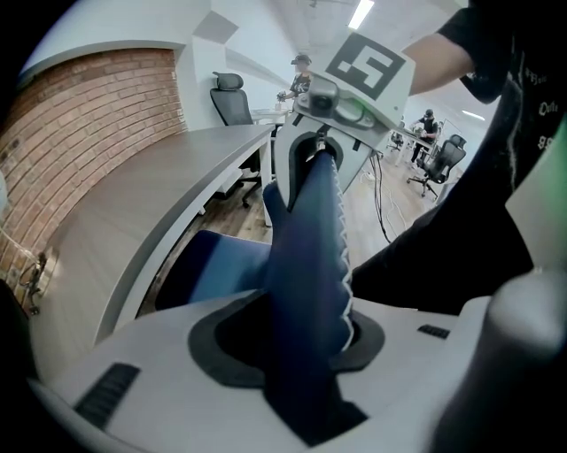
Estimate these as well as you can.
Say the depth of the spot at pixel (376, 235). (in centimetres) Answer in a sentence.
The spot at pixel (376, 235) sits 105.4 cm from the camera.
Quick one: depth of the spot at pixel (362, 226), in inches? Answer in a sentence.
In this image, the depth of the spot at pixel (362, 226) is roughly 44.5 in.
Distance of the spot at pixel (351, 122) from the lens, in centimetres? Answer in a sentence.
The spot at pixel (351, 122) lies at roughly 10.5 cm from the camera.
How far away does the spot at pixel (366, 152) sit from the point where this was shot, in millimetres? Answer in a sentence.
The camera is separated from the spot at pixel (366, 152) by 116 mm.
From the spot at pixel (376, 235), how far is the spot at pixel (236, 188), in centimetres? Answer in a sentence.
distance from the spot at pixel (376, 235) to the spot at pixel (236, 188) is roughly 150.9 cm
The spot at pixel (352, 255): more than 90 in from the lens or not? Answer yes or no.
No.
